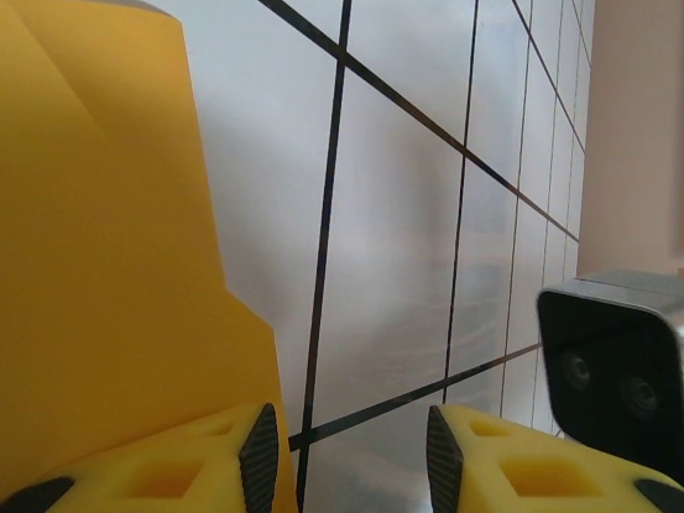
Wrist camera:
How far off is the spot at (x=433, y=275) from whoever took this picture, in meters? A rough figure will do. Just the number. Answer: 0.19
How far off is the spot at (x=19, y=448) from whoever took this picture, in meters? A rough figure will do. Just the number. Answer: 0.06
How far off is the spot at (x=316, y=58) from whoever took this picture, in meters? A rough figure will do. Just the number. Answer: 0.12
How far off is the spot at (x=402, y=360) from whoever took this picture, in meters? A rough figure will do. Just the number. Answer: 0.17
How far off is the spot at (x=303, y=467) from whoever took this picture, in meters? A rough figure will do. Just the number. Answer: 0.13
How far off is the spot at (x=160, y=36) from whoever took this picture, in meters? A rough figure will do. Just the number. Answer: 0.08
